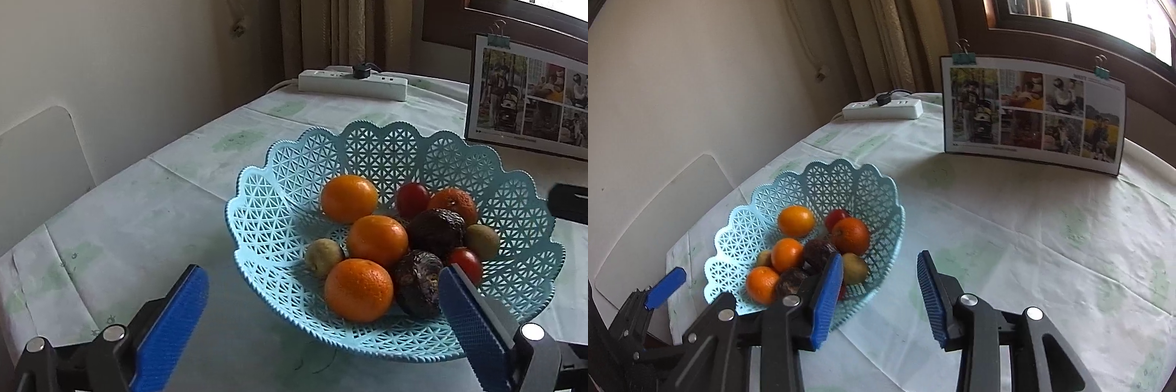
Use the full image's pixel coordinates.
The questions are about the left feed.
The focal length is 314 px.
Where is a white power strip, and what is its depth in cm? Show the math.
Position in the image: (352, 82)
Opposite edges: (297, 79), (407, 90)
Size in the image = √((407 - 297)² + (90 - 79)²) = 111 px
True size ≈ 18.7 cm
Distance from the camera = focal length × true size / size in the image = 314 × 18.7 / 111 = 52.9 cm
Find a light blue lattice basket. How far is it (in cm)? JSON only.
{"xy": [272, 217], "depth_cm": 21.8}
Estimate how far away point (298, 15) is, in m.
0.77
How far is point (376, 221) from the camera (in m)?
0.20
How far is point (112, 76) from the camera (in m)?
0.50
